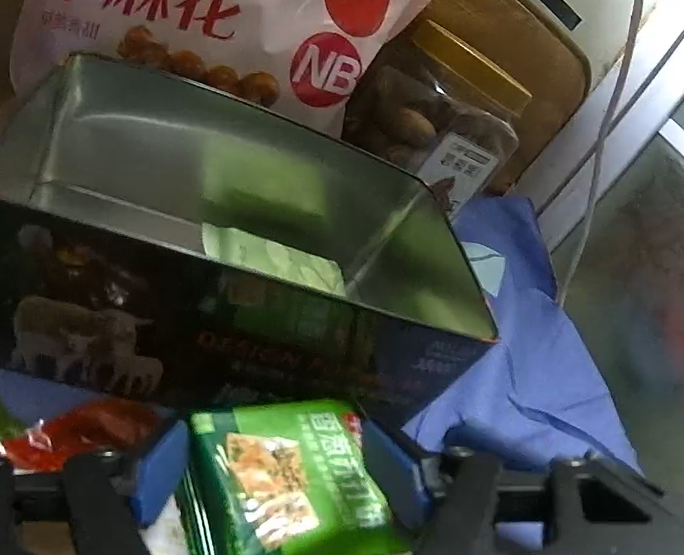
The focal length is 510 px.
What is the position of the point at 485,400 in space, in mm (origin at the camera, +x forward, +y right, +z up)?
(293, 88, -73)

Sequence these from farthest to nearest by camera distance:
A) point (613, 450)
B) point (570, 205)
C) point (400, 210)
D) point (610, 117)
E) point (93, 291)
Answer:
point (570, 205) → point (613, 450) → point (610, 117) → point (400, 210) → point (93, 291)

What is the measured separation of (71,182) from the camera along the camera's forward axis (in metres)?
0.25

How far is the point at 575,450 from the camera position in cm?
34.1

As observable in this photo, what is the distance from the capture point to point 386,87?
1.092 feet

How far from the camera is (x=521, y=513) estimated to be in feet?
0.30

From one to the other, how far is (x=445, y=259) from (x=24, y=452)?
0.21m

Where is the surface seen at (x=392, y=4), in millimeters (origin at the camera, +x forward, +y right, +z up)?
(270, 34, 162)

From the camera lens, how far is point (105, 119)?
230 mm

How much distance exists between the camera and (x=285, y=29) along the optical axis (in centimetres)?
23.9

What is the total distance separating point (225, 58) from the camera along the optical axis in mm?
233

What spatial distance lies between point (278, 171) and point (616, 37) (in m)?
0.46

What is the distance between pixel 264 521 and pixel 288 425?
0.04 metres

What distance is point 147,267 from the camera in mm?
145

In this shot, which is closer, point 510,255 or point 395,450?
point 395,450

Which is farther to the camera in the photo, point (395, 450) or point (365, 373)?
point (365, 373)

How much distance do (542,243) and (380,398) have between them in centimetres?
38.5
